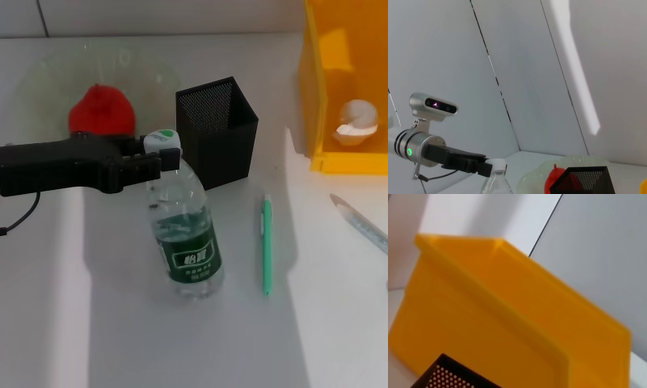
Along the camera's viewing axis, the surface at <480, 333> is 42 centimetres out.
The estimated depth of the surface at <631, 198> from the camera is 80 centimetres.
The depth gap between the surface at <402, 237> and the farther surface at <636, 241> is 24 centimetres.
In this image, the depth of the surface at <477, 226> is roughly 69 centimetres.
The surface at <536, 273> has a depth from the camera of 53 centimetres.
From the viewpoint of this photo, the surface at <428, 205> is 57 centimetres away.
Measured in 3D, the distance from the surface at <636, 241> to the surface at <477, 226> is 28 centimetres.
